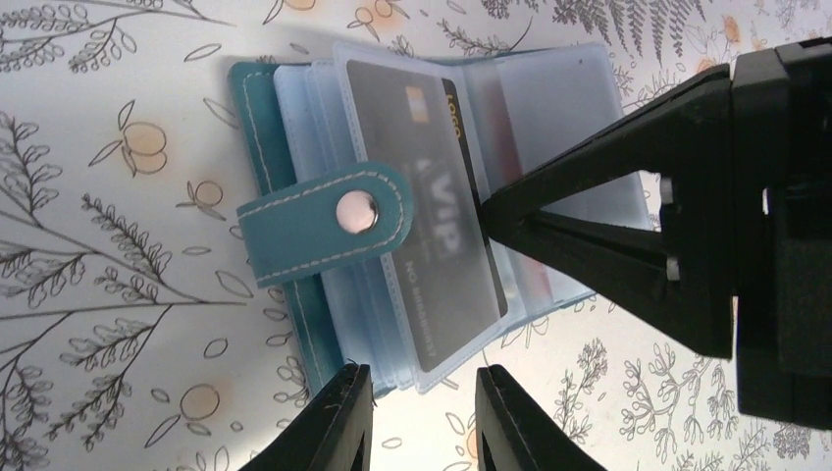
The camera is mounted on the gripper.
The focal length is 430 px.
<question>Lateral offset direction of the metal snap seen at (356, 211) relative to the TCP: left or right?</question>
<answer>Left, judging by the image.</answer>
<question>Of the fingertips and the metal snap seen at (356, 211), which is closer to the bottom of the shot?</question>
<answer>The fingertips are closer to the bottom edge than the metal snap seen at (356, 211).</answer>
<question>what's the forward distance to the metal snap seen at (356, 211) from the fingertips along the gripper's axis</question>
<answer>About 1.8 centimetres.</answer>
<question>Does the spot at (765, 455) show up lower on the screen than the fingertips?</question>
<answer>Yes.</answer>
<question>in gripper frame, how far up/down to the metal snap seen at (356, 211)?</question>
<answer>Move 3.5 centimetres up.</answer>
